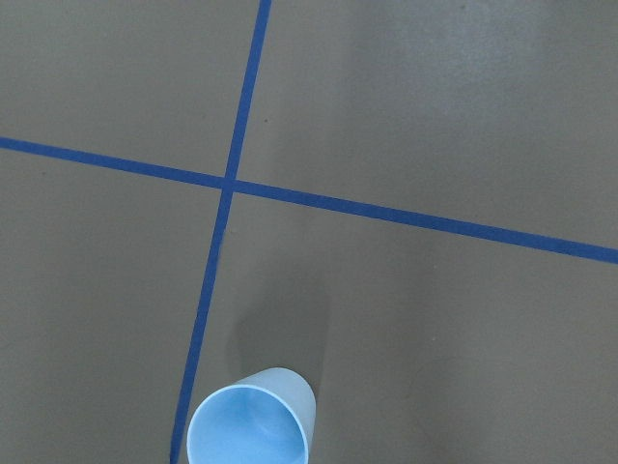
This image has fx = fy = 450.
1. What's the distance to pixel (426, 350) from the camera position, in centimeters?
About 33.1 cm.
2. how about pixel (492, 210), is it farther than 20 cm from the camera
Yes.
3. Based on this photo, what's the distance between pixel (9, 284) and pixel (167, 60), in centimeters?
About 24.8 cm.
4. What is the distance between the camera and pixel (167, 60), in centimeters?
About 38.1 cm.
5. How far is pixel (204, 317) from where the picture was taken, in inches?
About 14.4 in.
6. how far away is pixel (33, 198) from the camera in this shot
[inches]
About 15.8 in.
